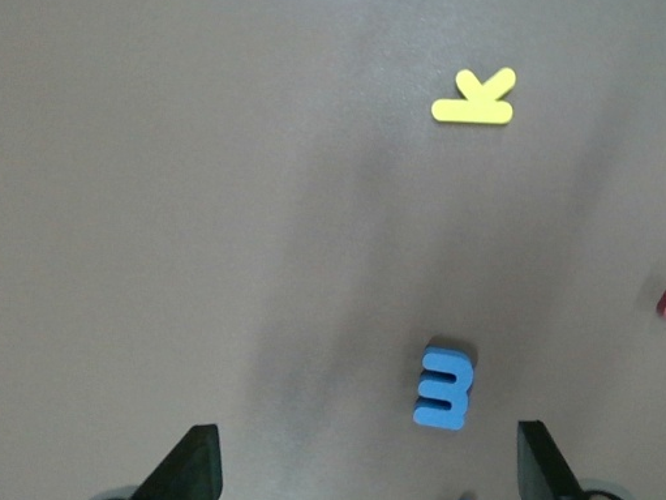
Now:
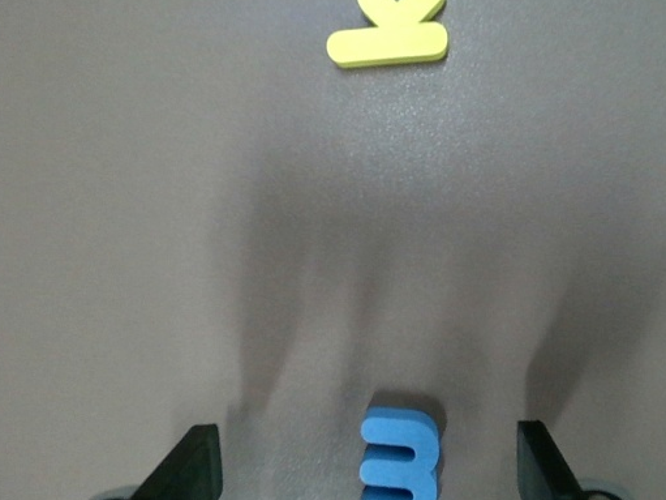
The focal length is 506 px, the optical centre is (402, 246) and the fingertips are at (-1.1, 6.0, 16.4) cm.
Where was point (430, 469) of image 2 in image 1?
[465, 389]
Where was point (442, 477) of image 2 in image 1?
[472, 395]
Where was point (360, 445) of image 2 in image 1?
[419, 370]
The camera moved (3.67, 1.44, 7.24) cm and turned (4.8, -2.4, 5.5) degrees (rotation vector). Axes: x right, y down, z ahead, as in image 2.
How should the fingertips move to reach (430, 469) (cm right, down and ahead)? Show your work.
Same point in image 1: (465, 389)
Lens distortion: small
With the camera's turn undone = (465, 389) rotated by (-4.8, 2.4, -5.5) degrees = (505, 429)
Parallax in x = 505 − 430 = 75 px
Pixels from centre = 505 − 402 = 103 px
Depth = (focal length × move right − pixels from centre × move ahead) / parallax = (506 × 3.67 − 103 × 7.24) / 75 = (1857.02 − 745.72) / 75 = 1111.3 / 75 = 14.8 cm
Right of the camera = (x − centre x) × depth / focal length = (430 − 402) × 14.8 / 506 = 0.8 cm
Down from the camera = (y − centre y) × depth / focal length = (469 − 246) × 14.8 / 506 = 6.5 cm
Offset = (right, down, depth) − fingertips = (0.8, 6.5, 14.8) − (-1.1, 6.0, 16.4) = (1.9, 0.5, -1.6) cm
Between the fingers? yes
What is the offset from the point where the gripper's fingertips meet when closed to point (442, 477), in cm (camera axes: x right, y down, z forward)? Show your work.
Same point in image 1: (472, 395)
Lens distortion: small
With the camera's turn undone = (472, 395) rotated by (-4.8, 2.4, -5.5) degrees = (513, 435)
Parallax in x = 513 − 442 = 71 px
Pixels from centre = 513 − 402 = 111 px
Depth = (focal length × move right − pixels from centre × move ahead) / parallax = (506 × 3.67 − 111 × 7.24) / 71 = (1857.02 − 803.64) / 71 = 1053.38 / 71 = 14.8 cm
Right of the camera = (x − centre x) × depth / focal length = (442 − 402) × 14.8 / 506 = 1.2 cm
Down from the camera = (y − centre y) × depth / focal length = (477 − 246) × 14.8 / 506 = 6.8 cm
Offset = (right, down, depth) − fingertips = (1.2, 6.8, 14.8) − (-1.1, 6.0, 16.4) = (2.3, 0.8, -1.6) cm
Between the fingers? maybe
